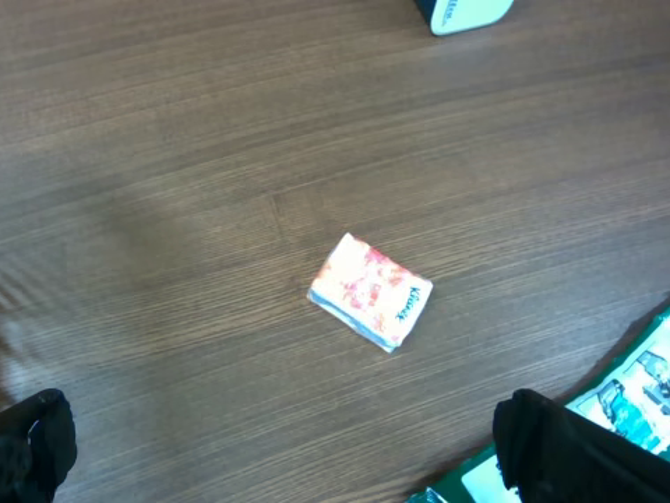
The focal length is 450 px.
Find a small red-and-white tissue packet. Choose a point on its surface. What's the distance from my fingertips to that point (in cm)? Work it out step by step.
Where the fingertips would meet: pixel (287, 413), depth ≈ 9.5 cm
Small red-and-white tissue packet: pixel (366, 288), depth ≈ 31.6 cm
Forward = object depth − fingertip depth = 31.6 − 9.5 = 22.1 cm
Right of the fingertips ≈ 5.3 cm
Down from the fingertips ≈ -0.9 cm
Straight-line distance = √(forward² + right² + down²) = √(22.1² + 5.3² + (-0.9)²) = 22.7 cm
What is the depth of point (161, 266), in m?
0.339
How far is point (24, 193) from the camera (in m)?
0.352
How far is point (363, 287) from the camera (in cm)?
31.6
